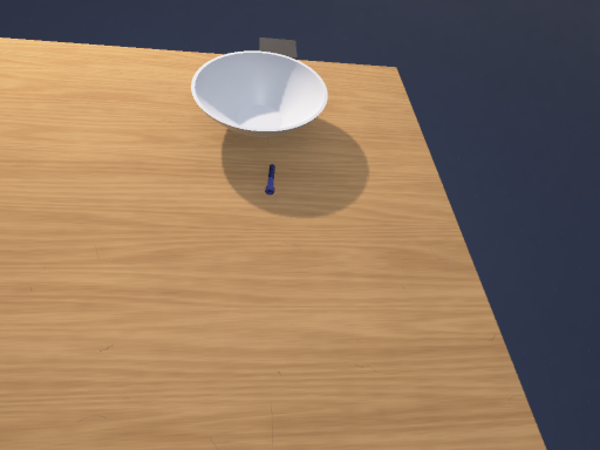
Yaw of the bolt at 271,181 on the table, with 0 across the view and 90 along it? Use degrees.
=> 89
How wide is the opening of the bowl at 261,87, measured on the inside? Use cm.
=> 11.5
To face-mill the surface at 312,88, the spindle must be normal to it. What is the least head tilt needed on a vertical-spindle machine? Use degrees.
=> 51
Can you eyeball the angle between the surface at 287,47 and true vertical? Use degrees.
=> 90
